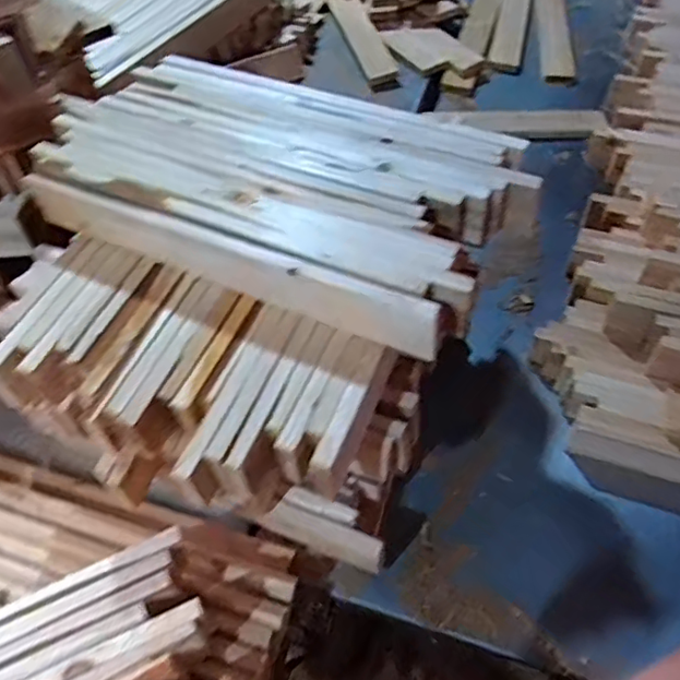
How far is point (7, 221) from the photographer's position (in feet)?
2.92

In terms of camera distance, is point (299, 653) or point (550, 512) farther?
point (299, 653)

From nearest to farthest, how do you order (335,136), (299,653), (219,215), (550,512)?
(219,215) → (335,136) → (550,512) → (299,653)

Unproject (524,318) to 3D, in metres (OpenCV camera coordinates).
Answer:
(0.299, -0.036, 1.034)

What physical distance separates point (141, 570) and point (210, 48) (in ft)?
3.48

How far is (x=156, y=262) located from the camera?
713mm

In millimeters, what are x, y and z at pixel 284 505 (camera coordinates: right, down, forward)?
(-66, 195, 752)

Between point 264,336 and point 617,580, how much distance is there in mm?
527

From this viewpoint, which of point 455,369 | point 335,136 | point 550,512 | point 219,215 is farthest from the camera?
point 455,369

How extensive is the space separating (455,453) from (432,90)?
86.9cm

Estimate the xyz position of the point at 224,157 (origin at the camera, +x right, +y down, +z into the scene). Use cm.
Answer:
(-13.2, -20.7, 72.3)

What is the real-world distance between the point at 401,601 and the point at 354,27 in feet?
4.22

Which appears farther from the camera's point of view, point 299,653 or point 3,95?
point 299,653

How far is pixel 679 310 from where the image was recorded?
85.8 centimetres

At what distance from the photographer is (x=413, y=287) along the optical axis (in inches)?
23.23

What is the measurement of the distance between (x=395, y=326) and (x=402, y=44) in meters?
1.05

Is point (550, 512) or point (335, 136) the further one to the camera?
point (550, 512)

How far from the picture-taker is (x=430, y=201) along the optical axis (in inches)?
26.18

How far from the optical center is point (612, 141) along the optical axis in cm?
119.6

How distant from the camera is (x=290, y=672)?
1.25 m

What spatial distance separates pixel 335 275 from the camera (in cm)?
60.6

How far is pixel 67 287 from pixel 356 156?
35.1cm

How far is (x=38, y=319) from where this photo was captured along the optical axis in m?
0.67
